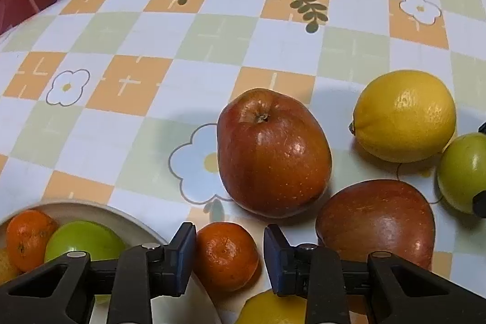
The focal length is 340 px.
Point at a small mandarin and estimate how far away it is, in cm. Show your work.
Position in the image: (228, 256)
Edge pixels: (227, 221), (227, 294)
Apparent size = 294 - 221 = 73 px
Actual size: about 3.7 cm
Distance = focal length * actual size / apparent size = 340 * 3.7 / 73 = 17.2 cm
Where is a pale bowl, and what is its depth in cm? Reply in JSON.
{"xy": [124, 219], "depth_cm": 17.6}
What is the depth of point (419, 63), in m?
0.23
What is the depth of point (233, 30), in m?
0.27
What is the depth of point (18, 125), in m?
0.25
